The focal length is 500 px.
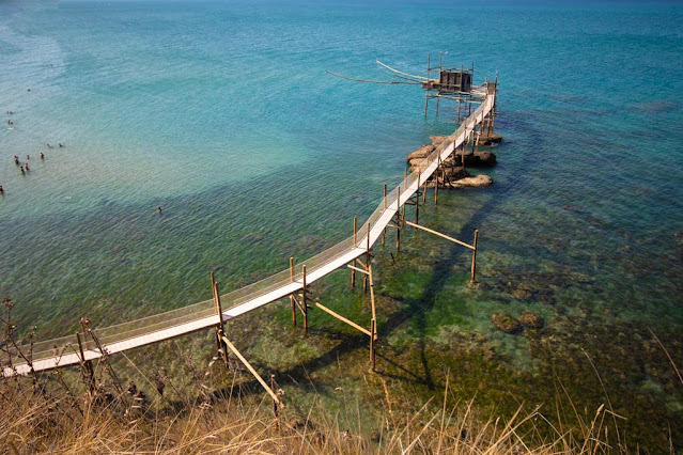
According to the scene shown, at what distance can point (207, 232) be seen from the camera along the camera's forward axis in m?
32.7

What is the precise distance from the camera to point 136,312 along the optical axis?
2528 centimetres

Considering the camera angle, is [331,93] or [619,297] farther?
[331,93]

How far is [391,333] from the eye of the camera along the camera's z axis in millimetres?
23156

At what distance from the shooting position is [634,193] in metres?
36.4

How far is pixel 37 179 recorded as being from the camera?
41.2 metres

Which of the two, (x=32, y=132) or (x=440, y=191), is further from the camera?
(x=32, y=132)

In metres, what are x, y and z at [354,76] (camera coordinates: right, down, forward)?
(2.02, -23.78, 79.12)

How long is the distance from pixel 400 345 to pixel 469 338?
3223 mm

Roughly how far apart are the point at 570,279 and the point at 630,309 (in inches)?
128

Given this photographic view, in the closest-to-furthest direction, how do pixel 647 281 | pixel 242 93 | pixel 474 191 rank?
pixel 647 281, pixel 474 191, pixel 242 93

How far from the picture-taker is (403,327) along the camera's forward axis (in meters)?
23.6

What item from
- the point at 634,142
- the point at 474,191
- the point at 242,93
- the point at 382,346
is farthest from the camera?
the point at 242,93

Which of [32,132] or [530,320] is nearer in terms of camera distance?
[530,320]

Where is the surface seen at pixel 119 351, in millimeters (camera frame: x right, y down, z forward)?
(-8304, 4651, 18797)

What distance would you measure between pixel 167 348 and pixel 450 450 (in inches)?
677

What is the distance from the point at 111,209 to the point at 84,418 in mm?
30180

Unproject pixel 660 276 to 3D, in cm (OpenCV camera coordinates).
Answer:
(1703, 260, 2691)

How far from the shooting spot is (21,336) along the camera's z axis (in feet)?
77.6

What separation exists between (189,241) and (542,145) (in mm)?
33577

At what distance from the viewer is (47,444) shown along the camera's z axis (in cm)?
800

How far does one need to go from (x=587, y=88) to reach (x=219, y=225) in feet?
184

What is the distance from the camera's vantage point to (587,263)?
28.3m
